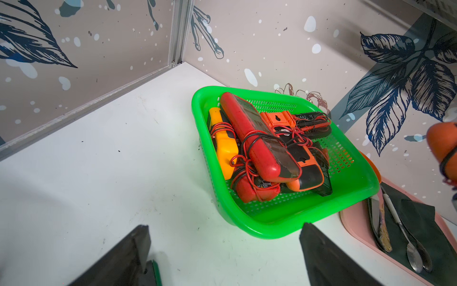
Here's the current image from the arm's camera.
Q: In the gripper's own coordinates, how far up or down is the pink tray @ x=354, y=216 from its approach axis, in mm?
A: The up/down move of the end effector in its own frame that lines it up with the pink tray @ x=354, y=216 is 234 millimetres down.
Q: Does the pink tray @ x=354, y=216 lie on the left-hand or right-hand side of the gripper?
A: Right, I think.
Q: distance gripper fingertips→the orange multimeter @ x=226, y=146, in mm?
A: Roughly 150 millimetres.
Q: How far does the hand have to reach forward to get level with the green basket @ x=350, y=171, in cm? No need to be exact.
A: Something like 24 centimetres.
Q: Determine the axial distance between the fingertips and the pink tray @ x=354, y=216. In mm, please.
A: 199 millimetres forward.
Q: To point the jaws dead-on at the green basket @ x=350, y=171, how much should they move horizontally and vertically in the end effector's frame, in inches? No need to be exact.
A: The in-plane displacement from the gripper axis to the green basket @ x=350, y=171 amounts to 11 inches right and 6 inches down.
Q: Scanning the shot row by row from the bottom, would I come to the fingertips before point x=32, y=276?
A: No.
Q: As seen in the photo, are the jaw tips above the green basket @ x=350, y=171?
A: No.
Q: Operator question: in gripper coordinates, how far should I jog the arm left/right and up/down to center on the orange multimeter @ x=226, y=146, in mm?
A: Aligning the claw with the orange multimeter @ x=226, y=146 in the gripper's own frame takes 1 millimetre right and 29 millimetres down.
